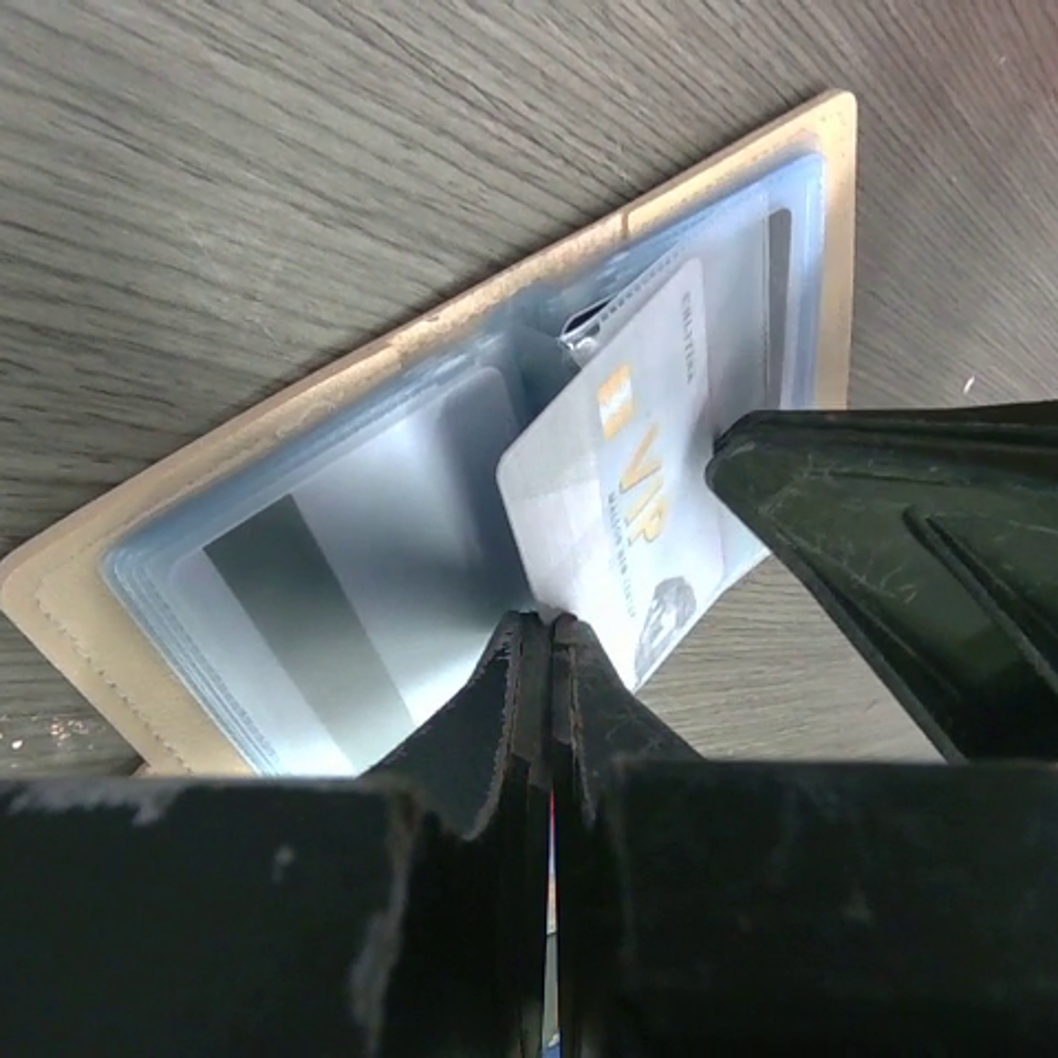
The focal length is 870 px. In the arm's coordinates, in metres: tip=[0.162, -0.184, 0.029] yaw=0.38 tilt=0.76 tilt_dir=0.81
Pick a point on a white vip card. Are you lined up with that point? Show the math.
White vip card: pixel (611, 505)
Spot straight below the gripper: (504, 607)
Offset right in the picture ≈ 0.014 m
Offset up in the picture ≈ 0.022 m
Picture right, in the arm's axes = (cos(yaw), sin(yaw)) = (cos(0.38), sin(0.38)) = (0.929, 0.371)
Picture up, in the arm's axes = (-sin(yaw), cos(yaw)) = (-0.371, 0.929)
Move = offset right × picture right + offset up × picture up = 0.014 × (0.929, 0.371) + 0.022 × (-0.371, 0.929) = (0.005, 0.026) m
Goal = tip + move = (0.162, -0.184) + (0.005, 0.026) = (0.167, -0.158) m
Length of the move = √(0.005² + 0.026²) = 0.026 m
Lined up (within 0.02 m)? 0.026 ≥ 0.02, so no
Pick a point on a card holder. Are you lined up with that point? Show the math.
Card holder: pixel (267, 605)
Spot straight below the gripper: (504, 607)
Offset right in the picture ≈ -0.041 m
Offset up in the picture ≈ 0.019 m
Picture right, in the arm's axes = (cos(yaw), sin(yaw)) = (cos(0.38), sin(0.38)) = (0.929, 0.371)
Picture up, in the arm's axes = (-sin(yaw), cos(yaw)) = (-0.371, 0.929)
Move = offset right × picture right + offset up × picture up = -0.041 × (0.929, 0.371) + 0.019 × (-0.371, 0.929) = (-0.045, 0.002) m
Goal = tip + move = (0.162, -0.184) + (-0.045, 0.002) = (0.117, -0.182) m
Length of the move = √((-0.045)² + 0.002²) = 0.045 m
Lined up (within 0.02 m)? 0.045 ≥ 0.02, so no
